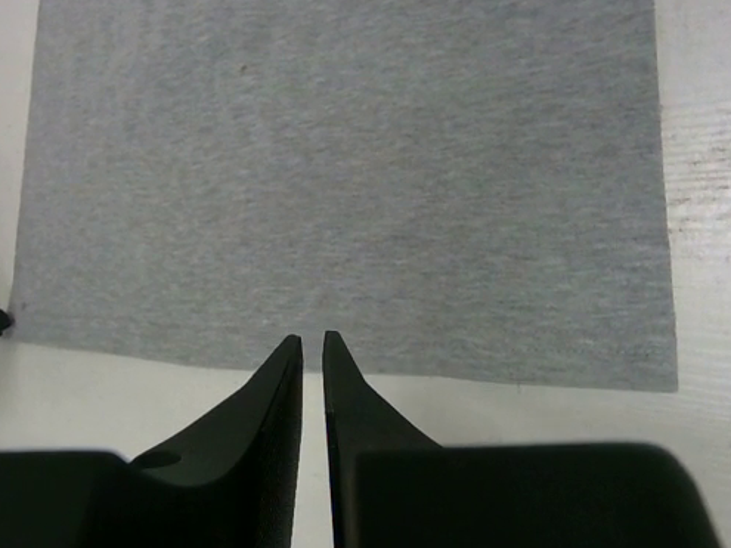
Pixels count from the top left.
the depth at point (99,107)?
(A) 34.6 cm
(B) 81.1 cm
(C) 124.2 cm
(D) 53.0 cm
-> A
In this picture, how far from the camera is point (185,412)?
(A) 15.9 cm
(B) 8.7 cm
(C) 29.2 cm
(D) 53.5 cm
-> C
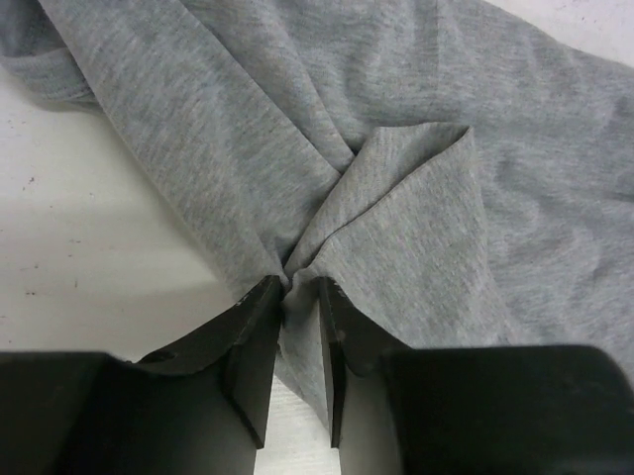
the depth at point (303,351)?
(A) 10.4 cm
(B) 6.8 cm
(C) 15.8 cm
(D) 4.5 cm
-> C
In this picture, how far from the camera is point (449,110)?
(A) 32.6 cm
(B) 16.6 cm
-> B
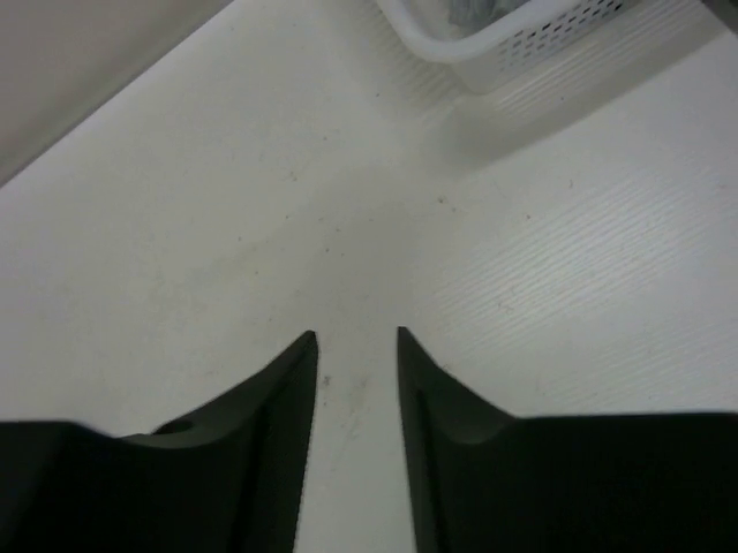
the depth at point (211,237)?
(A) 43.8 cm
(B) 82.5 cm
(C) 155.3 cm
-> A
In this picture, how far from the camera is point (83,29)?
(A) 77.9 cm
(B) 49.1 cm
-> B
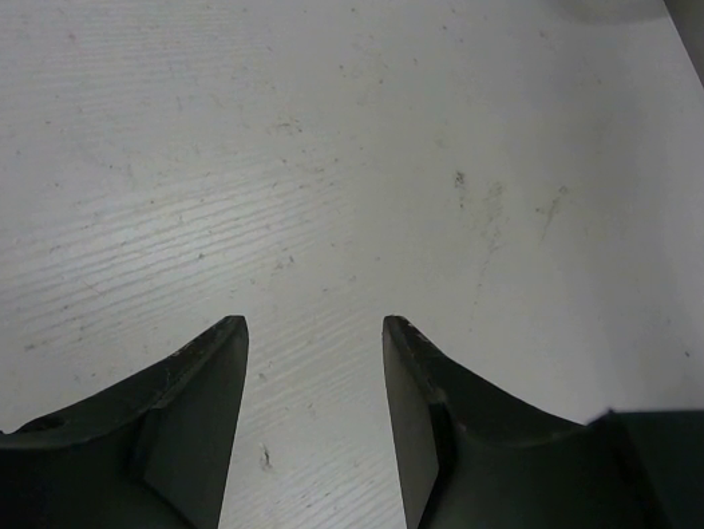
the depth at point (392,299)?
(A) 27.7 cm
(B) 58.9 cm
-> A
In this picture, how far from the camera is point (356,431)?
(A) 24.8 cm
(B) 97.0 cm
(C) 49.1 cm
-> A
